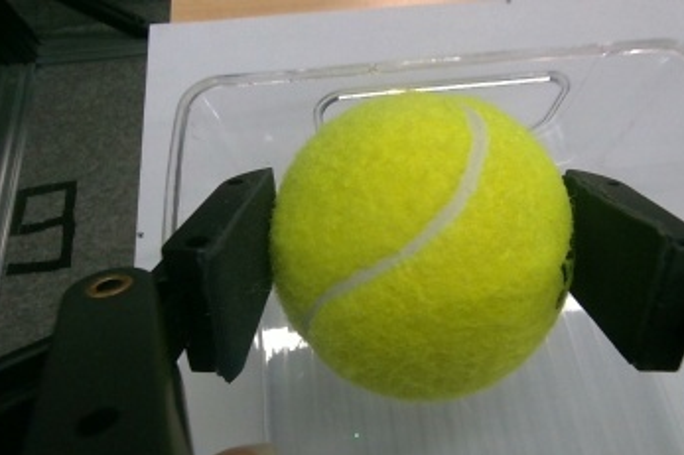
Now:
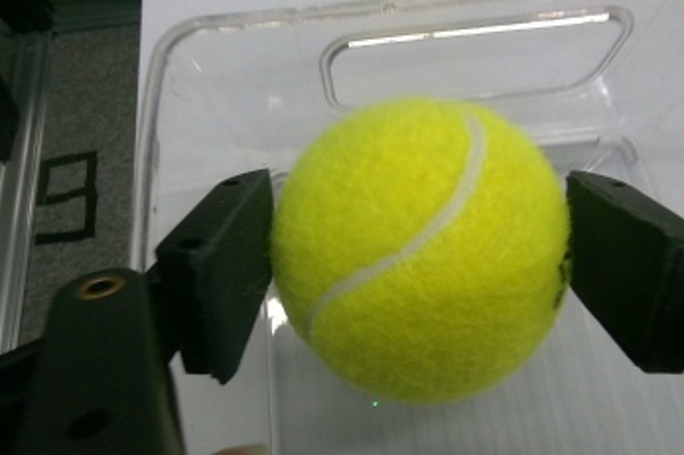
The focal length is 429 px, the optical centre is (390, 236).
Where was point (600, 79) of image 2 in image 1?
[550, 125]
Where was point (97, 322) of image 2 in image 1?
on the gripper
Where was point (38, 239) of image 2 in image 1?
[10, 269]
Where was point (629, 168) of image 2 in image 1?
hidden
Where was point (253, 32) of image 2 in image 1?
[260, 88]
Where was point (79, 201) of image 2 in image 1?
[56, 231]
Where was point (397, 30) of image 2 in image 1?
[378, 88]
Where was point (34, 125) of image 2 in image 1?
[12, 154]
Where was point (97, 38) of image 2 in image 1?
[81, 71]
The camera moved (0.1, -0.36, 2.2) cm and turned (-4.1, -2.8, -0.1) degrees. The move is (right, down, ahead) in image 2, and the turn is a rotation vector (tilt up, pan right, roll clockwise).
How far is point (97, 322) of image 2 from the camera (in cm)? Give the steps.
Same point in image 1: it moves with the camera, so can't triangulate
Depth ≈ 6.5 cm
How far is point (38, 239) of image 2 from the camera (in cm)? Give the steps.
Same point in image 1: (10, 269)
Lens distortion: small
With the camera's turn undone = (10, 269) rotated by (4.1, 2.8, 0.1) degrees = (47, 237)
Disparity in x = 47 − 38 = 9 px, too small to triangulate
Depth ≈ 90.0 cm
